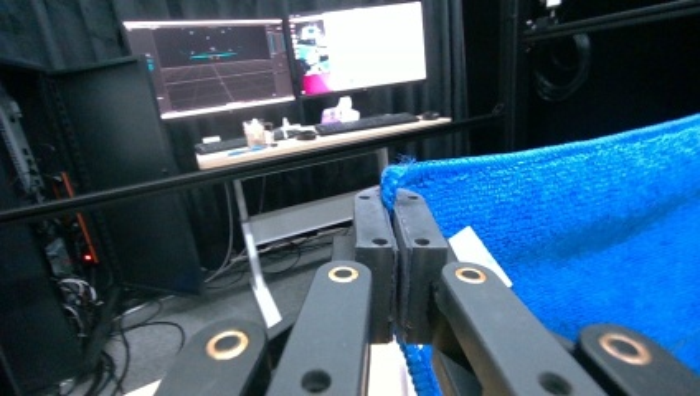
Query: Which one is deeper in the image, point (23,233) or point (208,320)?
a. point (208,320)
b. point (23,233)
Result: a.
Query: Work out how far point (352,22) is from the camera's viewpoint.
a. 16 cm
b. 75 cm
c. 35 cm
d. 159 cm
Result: d.
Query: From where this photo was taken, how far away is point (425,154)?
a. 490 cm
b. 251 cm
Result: b.
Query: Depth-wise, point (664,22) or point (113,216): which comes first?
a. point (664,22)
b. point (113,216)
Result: a.
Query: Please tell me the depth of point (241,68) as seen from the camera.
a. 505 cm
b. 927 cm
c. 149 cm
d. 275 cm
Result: c.
